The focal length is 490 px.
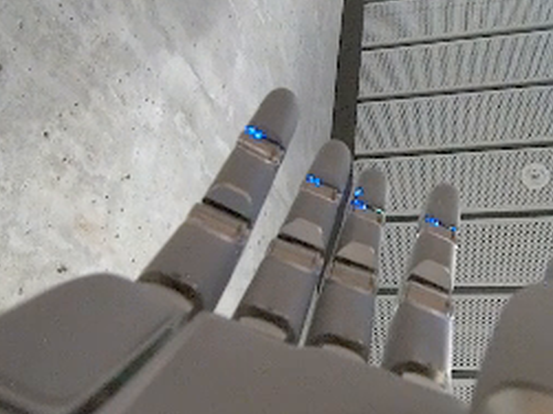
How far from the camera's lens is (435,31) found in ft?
5.257

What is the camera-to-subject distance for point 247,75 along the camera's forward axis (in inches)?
40.26

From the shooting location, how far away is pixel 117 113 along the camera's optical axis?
0.665 metres

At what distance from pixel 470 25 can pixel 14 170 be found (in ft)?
4.794

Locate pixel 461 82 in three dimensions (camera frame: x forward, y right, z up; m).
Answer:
(1.483, 0.590, 0.363)

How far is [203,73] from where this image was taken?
0.866m

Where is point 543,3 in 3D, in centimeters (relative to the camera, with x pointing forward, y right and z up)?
(148.9, 86.9, 61.3)

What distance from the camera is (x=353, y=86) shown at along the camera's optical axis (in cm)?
163.2

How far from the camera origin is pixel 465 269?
125.1 cm

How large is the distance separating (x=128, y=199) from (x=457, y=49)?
1.252 metres

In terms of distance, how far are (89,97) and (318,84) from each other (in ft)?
3.092

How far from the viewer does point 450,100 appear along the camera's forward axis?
4.829 ft

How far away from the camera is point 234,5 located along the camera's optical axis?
98.7 centimetres

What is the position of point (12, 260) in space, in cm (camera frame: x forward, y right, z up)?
(52.0, -24.3, -5.0)

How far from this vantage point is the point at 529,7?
150.1 cm

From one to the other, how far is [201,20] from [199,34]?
0.080ft
